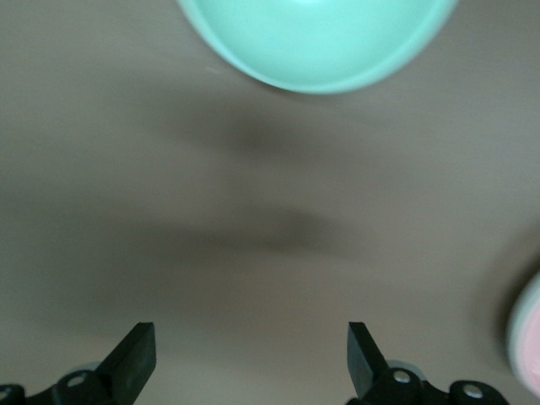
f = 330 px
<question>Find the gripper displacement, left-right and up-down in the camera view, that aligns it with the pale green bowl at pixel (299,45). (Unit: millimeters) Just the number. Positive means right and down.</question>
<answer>(26, -156)</answer>
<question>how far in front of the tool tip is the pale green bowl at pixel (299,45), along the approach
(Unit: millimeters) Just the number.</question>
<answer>48</answer>
